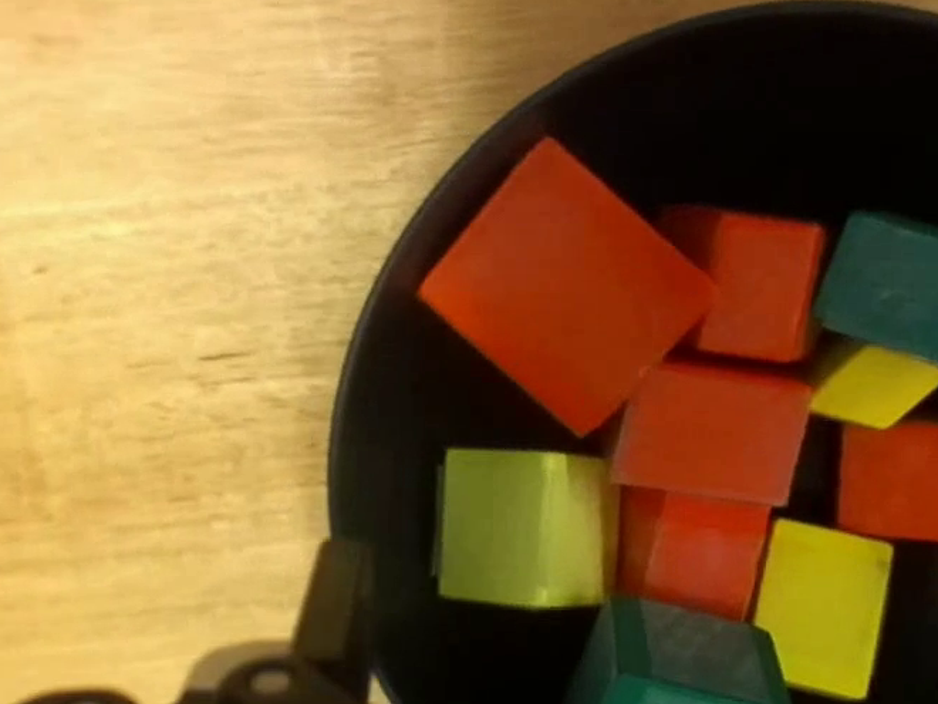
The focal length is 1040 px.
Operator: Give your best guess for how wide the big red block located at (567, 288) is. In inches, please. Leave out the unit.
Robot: 1.8
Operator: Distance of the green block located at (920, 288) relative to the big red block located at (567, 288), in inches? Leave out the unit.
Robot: 2.7
